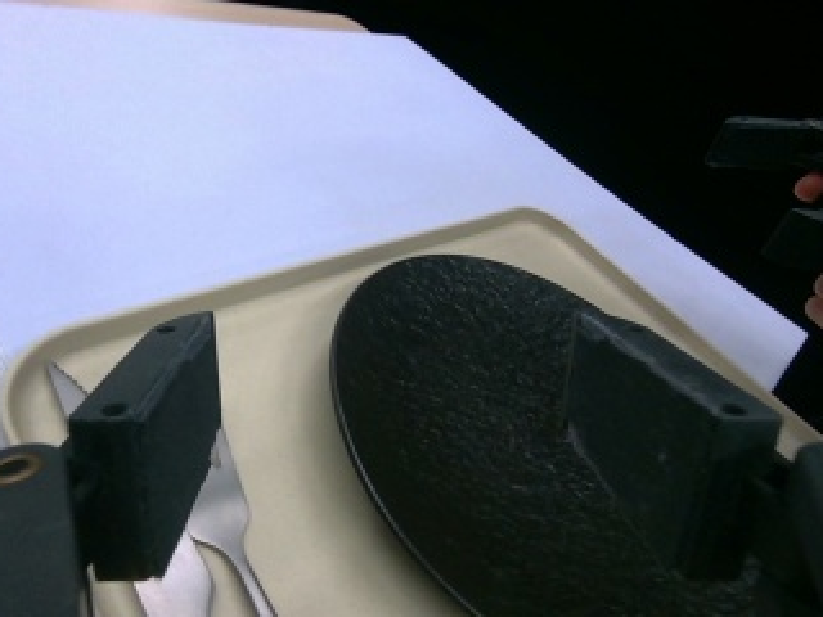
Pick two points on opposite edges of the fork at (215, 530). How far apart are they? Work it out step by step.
True span ≈ 1.9 cm
Edges: (190, 537), (248, 522)
Apparent span = √((248 − 190)² + (537 − 522)²) = 60 px
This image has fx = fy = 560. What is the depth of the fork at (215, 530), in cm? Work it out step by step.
Depth = focal length × true span ÷ apparent span = 560 × 1.9 ÷ 60 = 17.7 cm
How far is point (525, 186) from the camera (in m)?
0.49
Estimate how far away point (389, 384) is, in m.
0.24
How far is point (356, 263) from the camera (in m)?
0.31
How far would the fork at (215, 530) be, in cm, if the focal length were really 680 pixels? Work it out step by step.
Depth = focal length × true span ÷ apparent span = 680 × 1.9 ÷ 60 = 21.5 cm
